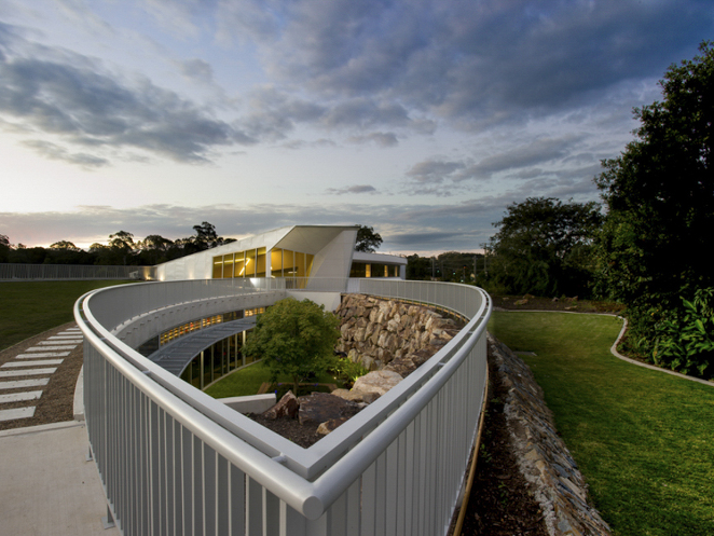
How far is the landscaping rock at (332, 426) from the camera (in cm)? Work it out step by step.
Opposite edges: (318, 434), (341, 417)
Physical size ~ 35.2 cm
Apparent size = sqrt((341 - 318)**2 + (434 - 417)**2) = 29 px
Focal length ~ 390 px
Depth = focal length * physical size / apparent size = 390 * 35.2 / 29 = 473.4 cm
